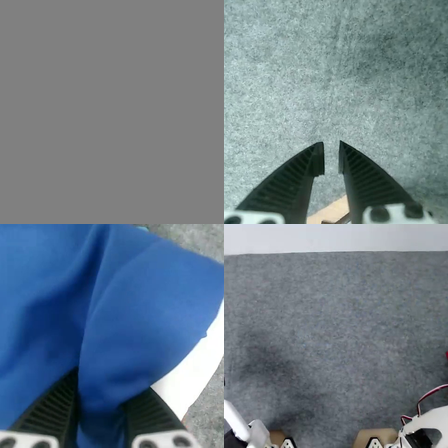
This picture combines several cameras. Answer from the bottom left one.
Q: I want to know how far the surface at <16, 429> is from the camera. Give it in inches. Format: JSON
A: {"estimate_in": 3.1}
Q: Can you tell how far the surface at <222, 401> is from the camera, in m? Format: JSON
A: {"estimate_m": 0.182}
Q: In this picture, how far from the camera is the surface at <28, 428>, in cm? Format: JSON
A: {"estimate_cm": 8.0}
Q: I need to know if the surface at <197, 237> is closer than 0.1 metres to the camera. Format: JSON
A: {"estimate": false}
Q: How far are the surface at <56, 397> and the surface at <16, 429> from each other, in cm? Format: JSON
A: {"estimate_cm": 2.3}
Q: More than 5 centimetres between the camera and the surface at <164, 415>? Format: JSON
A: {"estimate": true}
